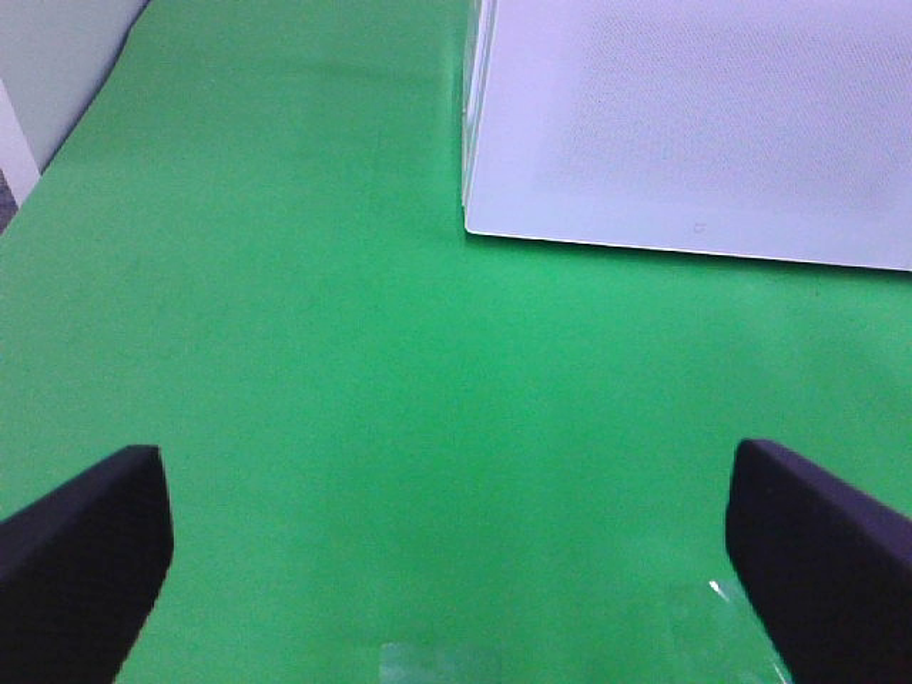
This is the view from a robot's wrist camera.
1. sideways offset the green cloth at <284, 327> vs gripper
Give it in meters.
Left 0.106 meters
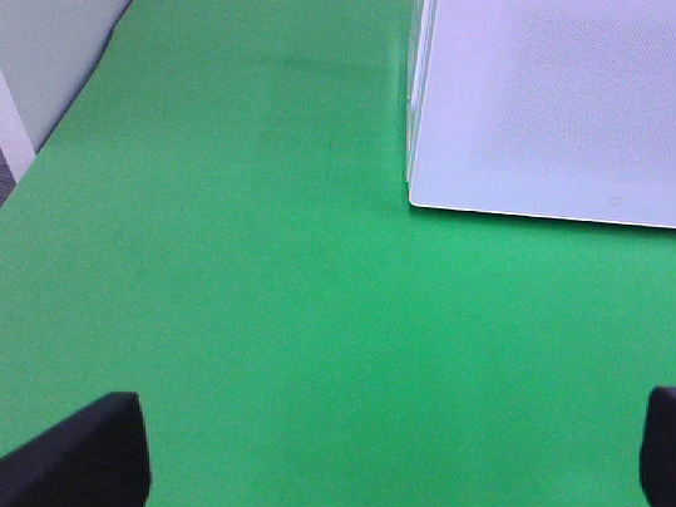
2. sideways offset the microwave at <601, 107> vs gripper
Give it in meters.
Right 0.148 meters
